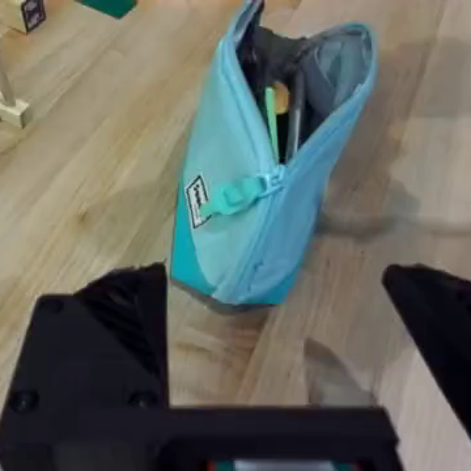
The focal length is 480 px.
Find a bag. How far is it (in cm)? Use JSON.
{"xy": [249, 196], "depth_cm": 24.7}
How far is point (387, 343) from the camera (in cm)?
30.3
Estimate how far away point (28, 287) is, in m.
0.311
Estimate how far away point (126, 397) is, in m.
0.089
